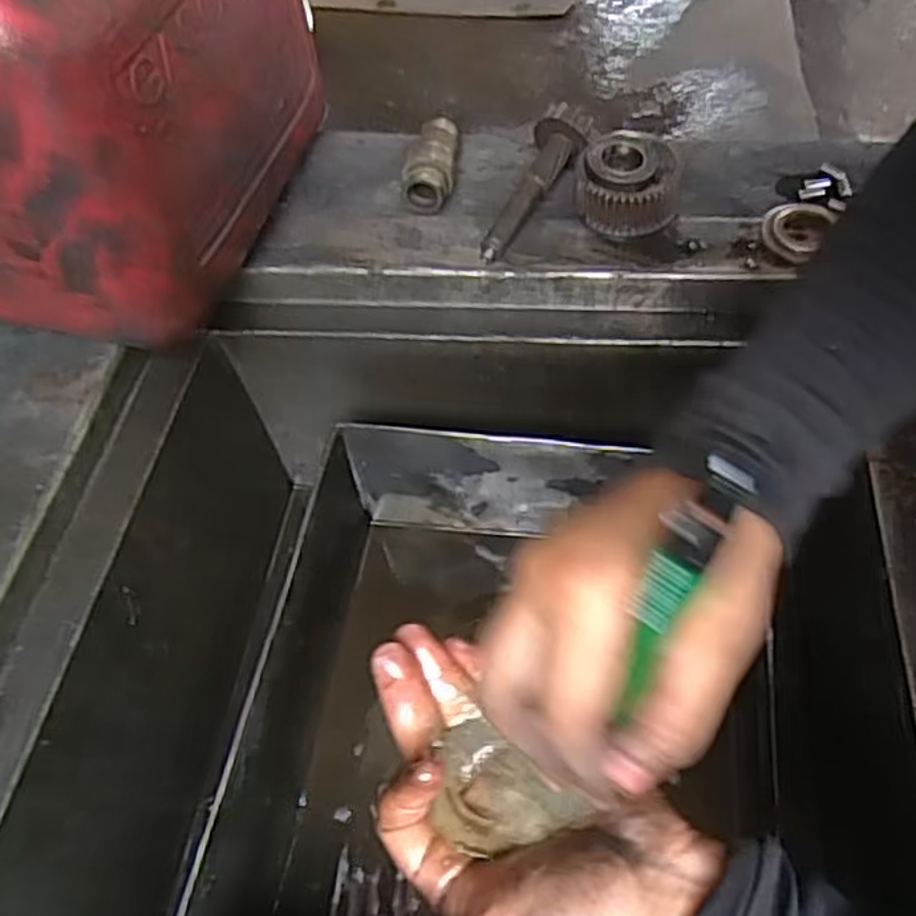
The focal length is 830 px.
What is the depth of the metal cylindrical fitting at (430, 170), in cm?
52.0
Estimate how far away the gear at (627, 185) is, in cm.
50.1
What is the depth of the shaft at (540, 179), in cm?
50.5
